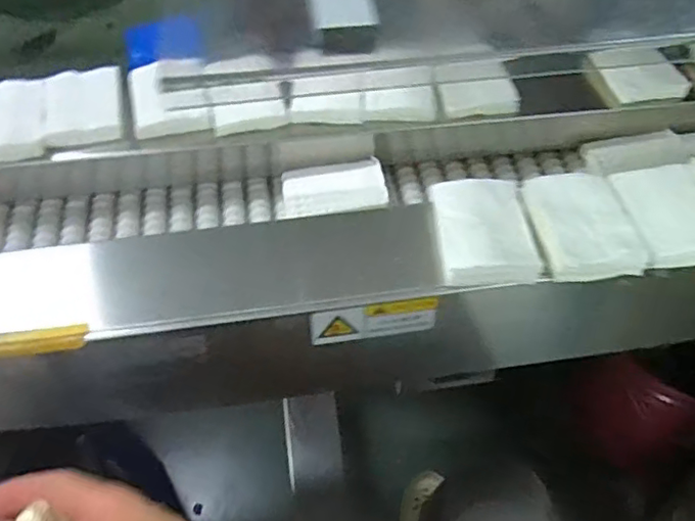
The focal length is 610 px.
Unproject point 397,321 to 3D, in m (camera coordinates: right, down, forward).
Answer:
(0.042, 0.052, 0.515)

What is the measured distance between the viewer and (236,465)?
1.319 meters

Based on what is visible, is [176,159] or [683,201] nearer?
[683,201]

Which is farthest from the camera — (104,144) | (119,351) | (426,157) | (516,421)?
(516,421)

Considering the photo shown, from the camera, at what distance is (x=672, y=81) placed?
2.041 ft

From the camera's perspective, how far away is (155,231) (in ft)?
2.023

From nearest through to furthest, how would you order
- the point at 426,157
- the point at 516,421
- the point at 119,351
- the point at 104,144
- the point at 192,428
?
the point at 104,144, the point at 426,157, the point at 119,351, the point at 516,421, the point at 192,428

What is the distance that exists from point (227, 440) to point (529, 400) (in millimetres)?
644

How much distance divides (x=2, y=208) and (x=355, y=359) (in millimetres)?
740

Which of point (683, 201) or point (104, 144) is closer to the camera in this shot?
point (683, 201)

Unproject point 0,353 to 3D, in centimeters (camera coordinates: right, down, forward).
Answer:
(-26.0, 7.0, 45.5)

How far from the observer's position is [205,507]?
129.1 cm

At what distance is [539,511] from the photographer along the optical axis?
0.610 meters

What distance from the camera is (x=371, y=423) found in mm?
1201

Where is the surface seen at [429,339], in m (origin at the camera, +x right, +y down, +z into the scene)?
(0.163, 0.157, 1.201)

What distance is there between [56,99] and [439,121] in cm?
38.4

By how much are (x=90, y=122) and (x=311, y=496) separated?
2.747 ft

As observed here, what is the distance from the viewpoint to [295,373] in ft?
3.947

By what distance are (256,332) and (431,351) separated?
348 mm

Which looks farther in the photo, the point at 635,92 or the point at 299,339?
the point at 299,339

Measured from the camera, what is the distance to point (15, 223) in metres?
0.621

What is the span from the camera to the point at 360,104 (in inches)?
24.18

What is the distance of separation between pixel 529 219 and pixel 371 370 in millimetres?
762
